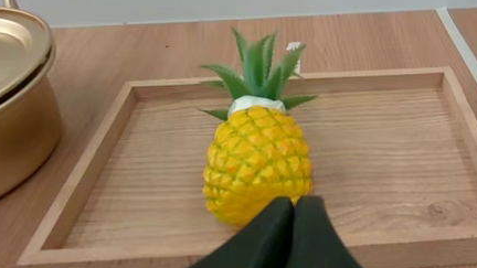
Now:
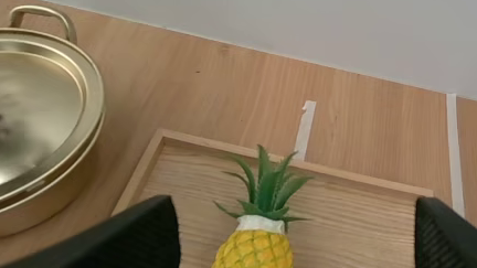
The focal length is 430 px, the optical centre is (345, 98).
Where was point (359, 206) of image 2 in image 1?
[374, 104]
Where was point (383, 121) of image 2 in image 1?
[377, 41]
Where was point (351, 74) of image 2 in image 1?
[331, 16]
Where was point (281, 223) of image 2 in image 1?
[280, 103]
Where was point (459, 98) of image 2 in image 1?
[451, 10]
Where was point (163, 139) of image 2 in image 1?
[134, 90]
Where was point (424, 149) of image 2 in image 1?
[429, 52]
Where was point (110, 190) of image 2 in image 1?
[81, 155]
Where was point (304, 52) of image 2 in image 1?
[275, 6]
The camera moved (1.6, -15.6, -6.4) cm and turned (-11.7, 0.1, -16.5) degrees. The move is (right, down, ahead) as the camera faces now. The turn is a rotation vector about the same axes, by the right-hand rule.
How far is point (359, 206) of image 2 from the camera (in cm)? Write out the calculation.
Same point in image 1: (374, 104)
Lens distortion: small
Without the rotation = (374, 104) rotated by (11.7, -0.1, 16.5) degrees = (384, 25)
Disparity in y = 25 - 206 = -181 px
Pixels from centre = 25 - 98 = -73 px
Depth = (focal length × move down - pixels from centre × move ahead) / disparity = (430 × (-15.6) - (-73) × (-6.4)) / (-181) = (-6708 - 467.2) / (-181) = -7175.2 / (-181) = 39.6 cm
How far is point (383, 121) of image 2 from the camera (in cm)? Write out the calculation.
Same point in image 1: (377, 41)
Lens distortion: small
Without the rotation = (377, 41) rotated by (11.7, -0.1, 16.5) degrees = (406, -39)
Disparity in y = -39 - 121 = -160 px
Pixels from centre = -39 - 98 = -137 px
Depth = (focal length × move down - pixels from centre × move ahead) / disparity = (430 × (-15.6) - (-137) × (-6.4)) / (-160) = (-6708 - 876.8) / (-160) = -7584.8 / (-160) = 47.4 cm
